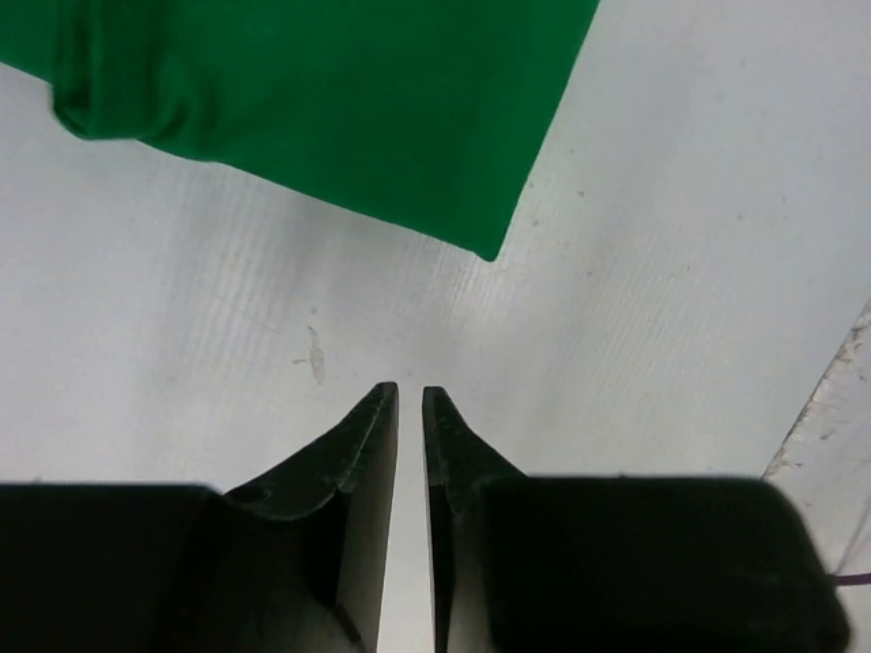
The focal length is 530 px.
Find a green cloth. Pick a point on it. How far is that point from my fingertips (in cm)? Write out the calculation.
Where the fingertips would meet: at (410, 395), depth ≈ 14.9 cm
Green cloth: at (403, 112), depth ≈ 21.6 cm
Ahead = object depth − fingertip depth = 21.6 − 14.9 = 6.7 cm
Right of the fingertips ≈ -0.5 cm
Down from the fingertips ≈ -10.8 cm
Straight-line distance = √(ahead² + right² + down²) = √(6.7² + (-0.5)² + (-10.8)²) = 12.7 cm
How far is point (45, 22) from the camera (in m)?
0.175
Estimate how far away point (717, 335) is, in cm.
28.9
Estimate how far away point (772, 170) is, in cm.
26.1
